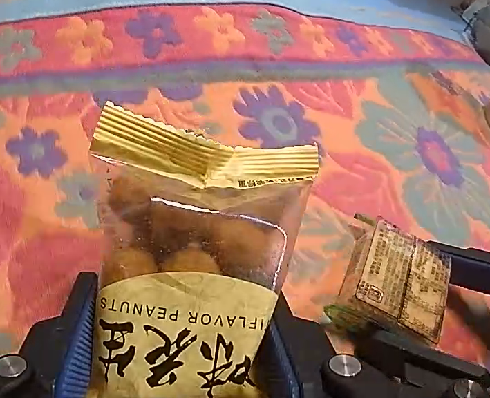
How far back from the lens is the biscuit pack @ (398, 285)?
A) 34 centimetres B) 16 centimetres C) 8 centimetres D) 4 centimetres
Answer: B
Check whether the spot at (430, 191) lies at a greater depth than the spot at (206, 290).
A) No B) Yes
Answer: B
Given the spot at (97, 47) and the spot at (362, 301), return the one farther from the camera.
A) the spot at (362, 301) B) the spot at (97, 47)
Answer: B
